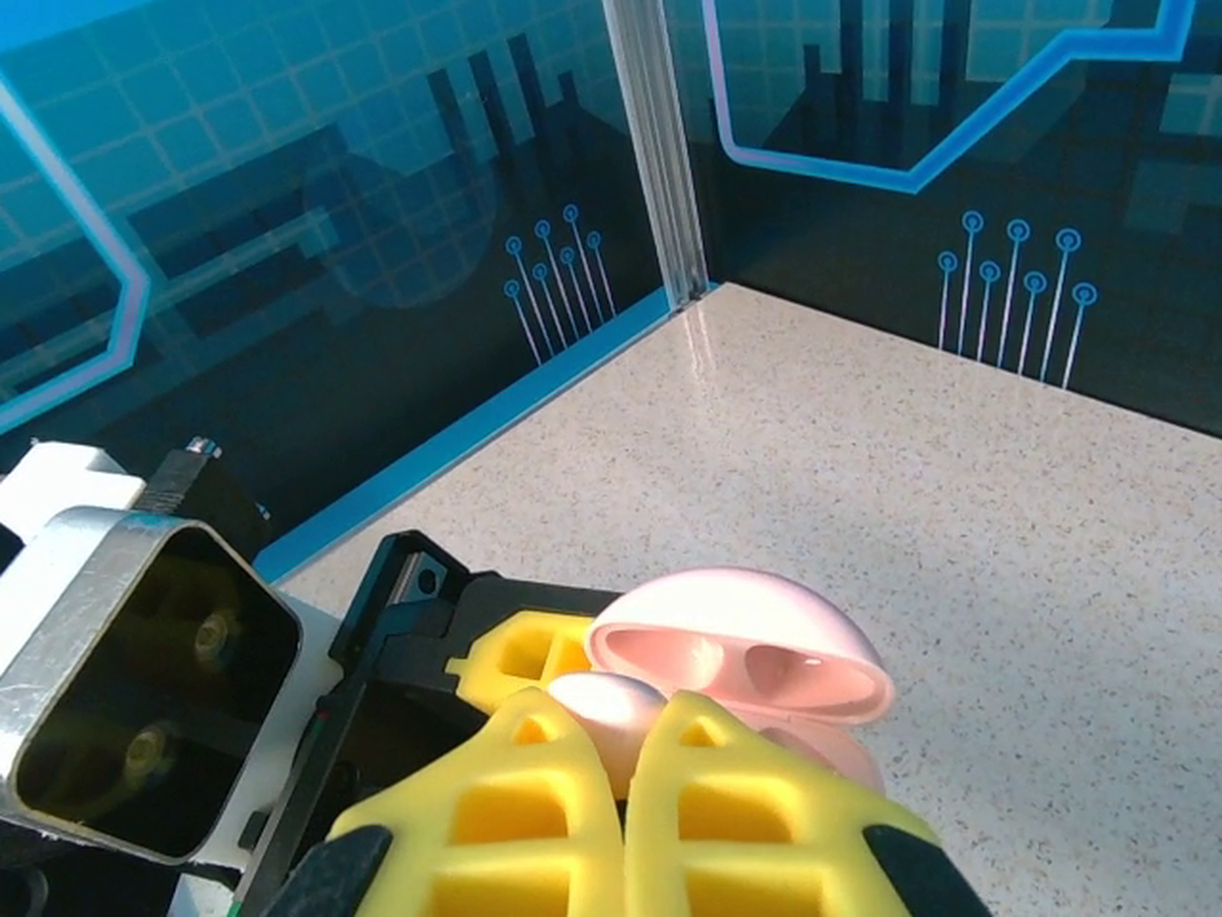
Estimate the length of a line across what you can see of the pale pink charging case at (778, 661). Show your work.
Physical span ≈ 4.3 cm
Edges: (624, 594), (887, 709)
Span in pixels = sqrt((887 - 624)^2 + (709 - 594)^2) = 287 px
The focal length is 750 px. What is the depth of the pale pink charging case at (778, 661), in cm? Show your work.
Depth = focal length * physical span / span in pixels = 750 * 4.3 / 287 = 11.2 cm
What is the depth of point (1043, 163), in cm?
52.3
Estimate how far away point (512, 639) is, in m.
0.146
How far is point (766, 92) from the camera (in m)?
0.674
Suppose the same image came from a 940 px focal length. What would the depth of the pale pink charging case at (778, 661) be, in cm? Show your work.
Depth = focal length * physical span / span in pixels = 940 * 4.3 / 287 = 14.1 cm
